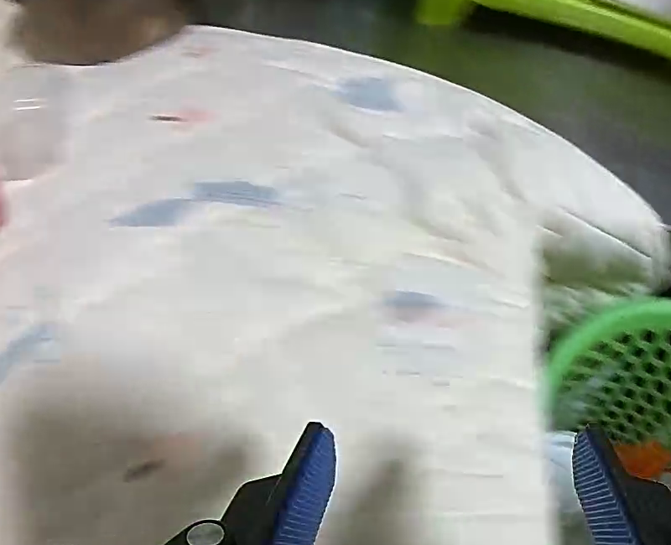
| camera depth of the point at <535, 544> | 0.167 m |
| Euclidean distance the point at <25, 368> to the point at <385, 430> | 0.169 m |
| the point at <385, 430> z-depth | 0.196 m |
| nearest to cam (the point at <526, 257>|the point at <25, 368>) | The point at <25, 368> |
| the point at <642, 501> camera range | 0.075 m |
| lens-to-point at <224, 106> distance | 0.325 m |
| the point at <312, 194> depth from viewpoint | 0.275 m |
